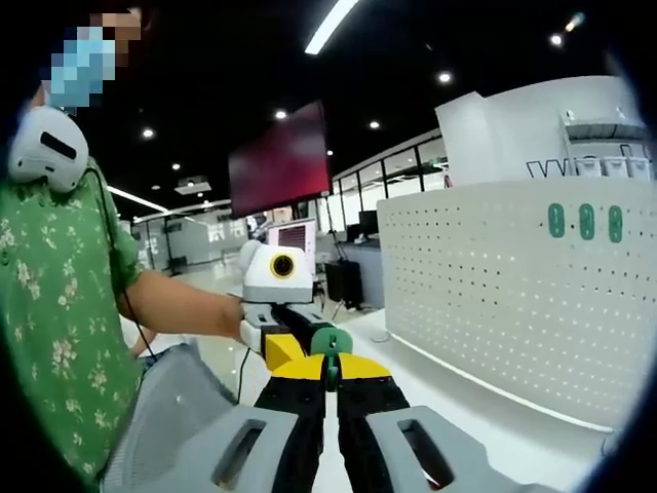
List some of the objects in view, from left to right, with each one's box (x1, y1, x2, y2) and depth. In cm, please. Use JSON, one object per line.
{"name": "large display screen", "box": [229, 102, 331, 218], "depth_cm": 72.8}
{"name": "computer monitor", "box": [268, 219, 316, 276], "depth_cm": 89.4}
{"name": "computer monitor", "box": [346, 224, 360, 243], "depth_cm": 304.7}
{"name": "computer monitor", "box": [359, 211, 379, 236], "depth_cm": 295.0}

